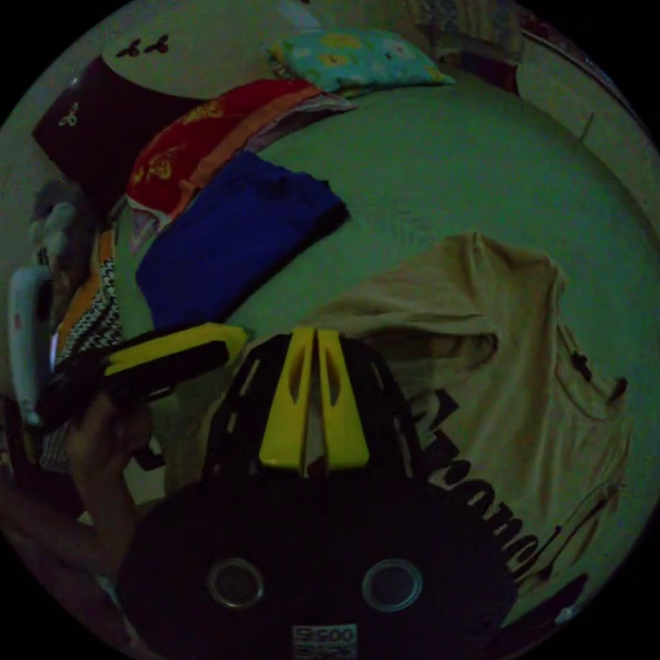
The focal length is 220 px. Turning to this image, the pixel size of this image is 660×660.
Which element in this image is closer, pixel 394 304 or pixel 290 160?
pixel 394 304

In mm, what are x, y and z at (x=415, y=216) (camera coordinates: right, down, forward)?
(136, -179, 304)

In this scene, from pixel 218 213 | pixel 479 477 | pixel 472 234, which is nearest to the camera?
pixel 479 477

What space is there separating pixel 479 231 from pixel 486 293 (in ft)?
0.37

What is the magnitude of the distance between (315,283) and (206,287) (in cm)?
18.1

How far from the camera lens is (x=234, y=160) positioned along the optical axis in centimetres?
38.6

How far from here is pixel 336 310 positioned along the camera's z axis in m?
0.28

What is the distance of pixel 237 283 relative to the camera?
0.30 m

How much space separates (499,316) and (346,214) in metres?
0.27

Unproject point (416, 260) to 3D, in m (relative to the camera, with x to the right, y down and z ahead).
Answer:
(0.114, -0.092, 0.266)

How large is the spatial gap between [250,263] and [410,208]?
270mm

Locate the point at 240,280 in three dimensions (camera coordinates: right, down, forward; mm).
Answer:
(-134, -75, 302)

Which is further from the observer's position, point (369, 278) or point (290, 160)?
point (290, 160)

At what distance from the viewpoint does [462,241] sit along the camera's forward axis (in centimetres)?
26.0

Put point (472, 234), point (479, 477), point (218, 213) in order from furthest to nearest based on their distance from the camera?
point (218, 213) > point (472, 234) > point (479, 477)

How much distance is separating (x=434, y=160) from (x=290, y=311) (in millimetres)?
434

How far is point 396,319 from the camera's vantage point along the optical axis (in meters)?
0.25

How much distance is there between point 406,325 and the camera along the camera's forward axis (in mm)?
249

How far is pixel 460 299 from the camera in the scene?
0.809ft

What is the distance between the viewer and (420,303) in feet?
0.83

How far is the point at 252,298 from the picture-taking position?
319 mm

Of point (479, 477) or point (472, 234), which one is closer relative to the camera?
point (479, 477)

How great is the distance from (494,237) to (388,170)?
0.765 feet
